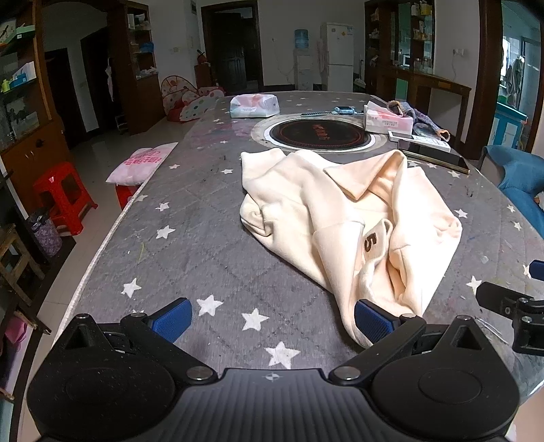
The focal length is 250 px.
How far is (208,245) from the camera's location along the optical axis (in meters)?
0.281

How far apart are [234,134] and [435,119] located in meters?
3.070

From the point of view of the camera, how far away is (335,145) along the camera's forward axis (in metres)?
0.496

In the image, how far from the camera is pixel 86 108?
318.7 cm

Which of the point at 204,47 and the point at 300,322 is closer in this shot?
the point at 300,322

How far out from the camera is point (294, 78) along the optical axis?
162.24 inches

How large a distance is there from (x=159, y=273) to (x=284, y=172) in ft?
0.670

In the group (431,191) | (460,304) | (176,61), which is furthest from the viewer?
(176,61)

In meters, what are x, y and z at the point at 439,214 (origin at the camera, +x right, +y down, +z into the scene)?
(0.220, -0.034, 0.282)

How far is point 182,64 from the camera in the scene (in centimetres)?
318.7

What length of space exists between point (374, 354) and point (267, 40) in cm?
511.0

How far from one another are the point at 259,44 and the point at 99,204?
4013 millimetres

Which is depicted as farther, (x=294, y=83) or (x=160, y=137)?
(x=294, y=83)

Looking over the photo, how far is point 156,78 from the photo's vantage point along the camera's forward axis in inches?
125.41

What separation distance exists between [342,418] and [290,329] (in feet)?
0.523

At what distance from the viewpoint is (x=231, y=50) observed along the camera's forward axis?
365.9 cm

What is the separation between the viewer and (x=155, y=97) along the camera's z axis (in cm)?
321.5

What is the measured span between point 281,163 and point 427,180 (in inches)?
9.33

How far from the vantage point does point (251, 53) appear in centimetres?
376.1

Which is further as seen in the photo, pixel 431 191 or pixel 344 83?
pixel 344 83

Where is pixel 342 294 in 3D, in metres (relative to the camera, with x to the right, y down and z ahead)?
(0.054, 0.043, 0.192)

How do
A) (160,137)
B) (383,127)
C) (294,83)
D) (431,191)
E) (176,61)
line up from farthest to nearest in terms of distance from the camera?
(294,83)
(176,61)
(160,137)
(383,127)
(431,191)

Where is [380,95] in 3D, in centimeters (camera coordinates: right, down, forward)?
(124.2, -168.0, 240.1)
